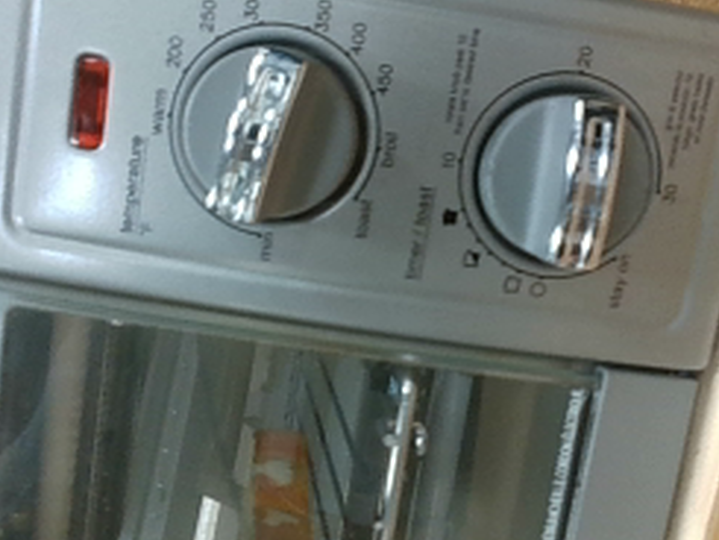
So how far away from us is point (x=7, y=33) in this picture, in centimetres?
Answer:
Estimated at 18.8 cm.
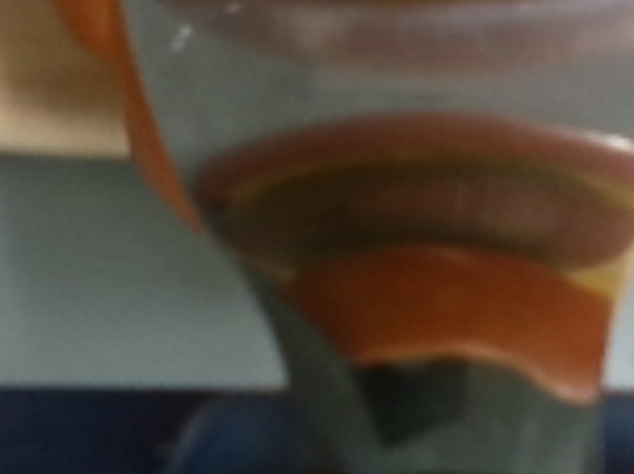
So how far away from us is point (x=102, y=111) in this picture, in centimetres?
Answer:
Estimated at 12.9 cm.
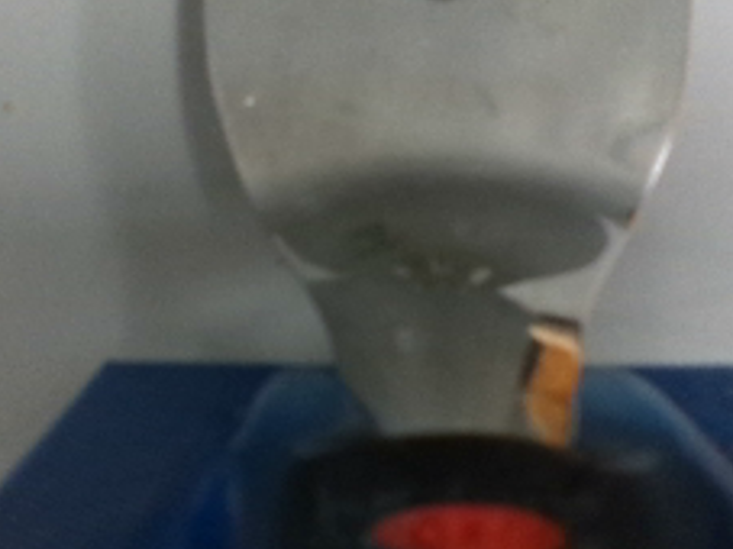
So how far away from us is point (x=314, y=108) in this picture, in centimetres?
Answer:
Estimated at 9.0 cm.
